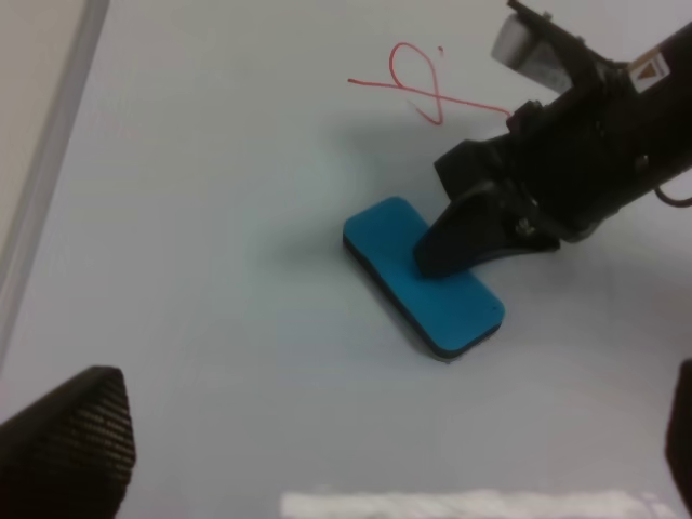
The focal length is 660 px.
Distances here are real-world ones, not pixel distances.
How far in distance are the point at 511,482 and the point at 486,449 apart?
0.022 meters

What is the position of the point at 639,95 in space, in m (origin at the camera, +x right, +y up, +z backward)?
(0.132, 0.072, -0.297)

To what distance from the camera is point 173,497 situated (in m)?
0.352

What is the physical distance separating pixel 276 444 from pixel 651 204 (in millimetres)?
290

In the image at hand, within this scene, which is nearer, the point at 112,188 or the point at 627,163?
the point at 627,163

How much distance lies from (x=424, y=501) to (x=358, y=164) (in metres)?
0.217

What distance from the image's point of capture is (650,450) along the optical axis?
375 mm

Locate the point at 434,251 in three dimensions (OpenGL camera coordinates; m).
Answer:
(0.052, 0.002, -0.384)

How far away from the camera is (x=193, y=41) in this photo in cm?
48.5

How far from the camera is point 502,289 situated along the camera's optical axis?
414 mm

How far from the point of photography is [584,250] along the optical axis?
428 mm

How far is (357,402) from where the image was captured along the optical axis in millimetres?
379

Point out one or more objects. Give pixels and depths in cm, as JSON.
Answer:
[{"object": "red scribble", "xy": [422, 85], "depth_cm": 47.6}]

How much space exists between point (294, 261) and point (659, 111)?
0.221 m

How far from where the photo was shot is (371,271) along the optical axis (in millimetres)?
410

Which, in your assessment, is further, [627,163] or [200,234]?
[200,234]

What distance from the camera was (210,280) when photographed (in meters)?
0.408
